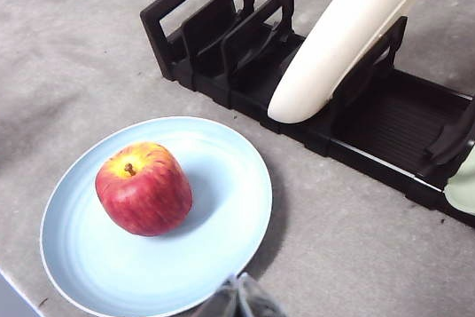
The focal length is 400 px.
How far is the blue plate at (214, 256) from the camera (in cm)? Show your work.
Real size: about 19.9 cm
Opposite edges: (60, 292), (251, 143)
Apparent size = sqrt((251 - 60)^2 + (292 - 143)^2) = 242 px
Depth = focal length * real size / apparent size = 400 * 19.9 / 242 = 32.9 cm
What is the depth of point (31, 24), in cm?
57.0
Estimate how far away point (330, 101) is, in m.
0.322
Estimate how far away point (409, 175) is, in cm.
31.9
